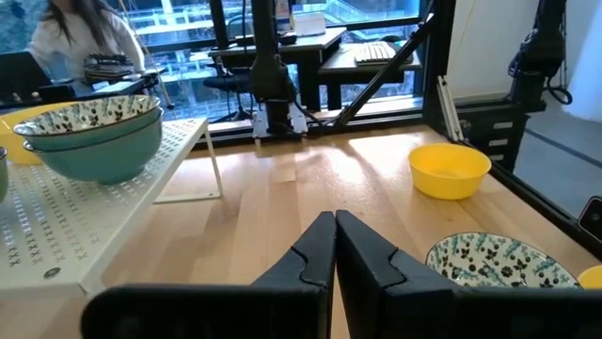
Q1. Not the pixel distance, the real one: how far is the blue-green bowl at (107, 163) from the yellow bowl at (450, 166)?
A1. 19.1 inches

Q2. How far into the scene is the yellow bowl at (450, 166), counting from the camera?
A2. 20.1 inches

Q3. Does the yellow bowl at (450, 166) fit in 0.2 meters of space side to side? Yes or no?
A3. yes

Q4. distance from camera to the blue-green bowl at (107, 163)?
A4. 10.8 inches

